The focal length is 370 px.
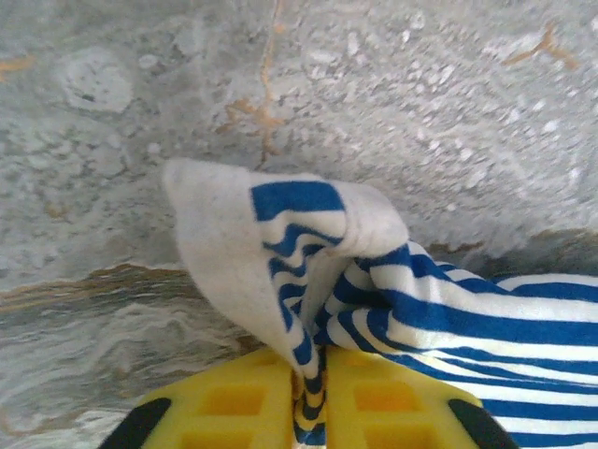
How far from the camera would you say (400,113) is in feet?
0.25

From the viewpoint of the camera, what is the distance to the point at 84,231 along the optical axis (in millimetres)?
68

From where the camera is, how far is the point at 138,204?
2.70 inches

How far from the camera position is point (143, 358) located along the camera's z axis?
0.08m

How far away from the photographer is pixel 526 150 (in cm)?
9.1

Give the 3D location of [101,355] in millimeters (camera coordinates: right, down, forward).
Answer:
(-45, 29, 80)

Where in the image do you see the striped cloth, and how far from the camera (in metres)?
(448, 318), 0.080 metres

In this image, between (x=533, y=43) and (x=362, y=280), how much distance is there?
6.4 centimetres

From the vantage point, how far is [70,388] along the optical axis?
81mm

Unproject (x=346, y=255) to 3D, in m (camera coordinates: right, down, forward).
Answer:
(0.009, 0.006, 0.074)

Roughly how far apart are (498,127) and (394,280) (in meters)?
0.04

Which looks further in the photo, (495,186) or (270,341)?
(495,186)

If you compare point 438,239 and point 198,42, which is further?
point 438,239

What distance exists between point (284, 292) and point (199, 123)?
0.119 ft

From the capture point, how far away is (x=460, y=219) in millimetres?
94

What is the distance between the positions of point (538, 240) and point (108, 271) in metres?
0.11

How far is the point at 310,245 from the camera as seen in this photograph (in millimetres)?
73
